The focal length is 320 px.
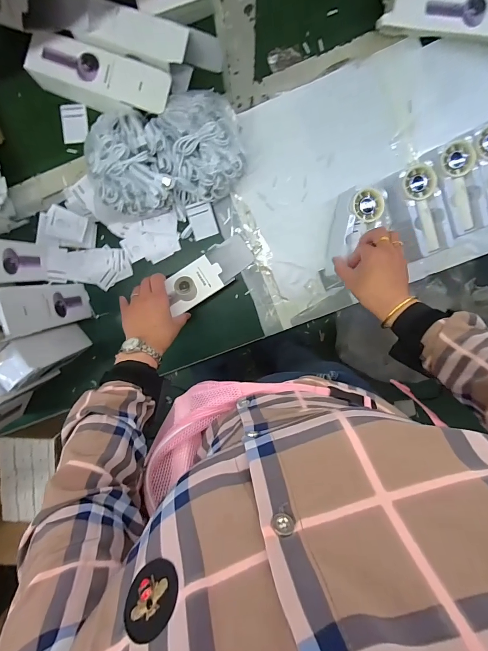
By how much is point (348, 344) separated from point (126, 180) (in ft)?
3.031

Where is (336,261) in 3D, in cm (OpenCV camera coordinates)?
(15.6, -10.8, 53.8)

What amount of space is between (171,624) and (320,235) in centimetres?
58.5

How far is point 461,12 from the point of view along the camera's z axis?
0.520 meters

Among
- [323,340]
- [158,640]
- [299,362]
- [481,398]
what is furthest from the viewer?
[323,340]

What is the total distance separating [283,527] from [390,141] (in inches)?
26.00

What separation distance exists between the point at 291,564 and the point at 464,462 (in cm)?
11.2

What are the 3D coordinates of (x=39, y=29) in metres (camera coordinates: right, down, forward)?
(-0.325, -0.471, 0.510)

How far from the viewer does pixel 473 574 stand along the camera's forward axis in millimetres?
143

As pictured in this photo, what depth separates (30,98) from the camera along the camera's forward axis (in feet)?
1.948

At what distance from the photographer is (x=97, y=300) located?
0.651 metres

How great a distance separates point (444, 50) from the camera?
0.561 meters

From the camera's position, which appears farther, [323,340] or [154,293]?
[323,340]

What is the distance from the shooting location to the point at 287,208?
61.6 cm

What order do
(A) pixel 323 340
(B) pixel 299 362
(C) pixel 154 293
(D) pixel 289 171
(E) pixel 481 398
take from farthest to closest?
(A) pixel 323 340 > (B) pixel 299 362 > (D) pixel 289 171 > (C) pixel 154 293 > (E) pixel 481 398

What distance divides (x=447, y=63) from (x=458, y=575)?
30.16 inches

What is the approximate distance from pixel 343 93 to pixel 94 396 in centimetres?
65.8

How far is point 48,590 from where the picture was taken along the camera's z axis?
0.230 meters

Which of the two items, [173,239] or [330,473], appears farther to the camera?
[173,239]

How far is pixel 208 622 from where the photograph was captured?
0.156 meters

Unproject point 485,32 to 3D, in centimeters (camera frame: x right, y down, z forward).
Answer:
(40.2, -48.7, 53.2)

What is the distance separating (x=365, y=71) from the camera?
57.7 centimetres

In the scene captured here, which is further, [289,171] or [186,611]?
[289,171]
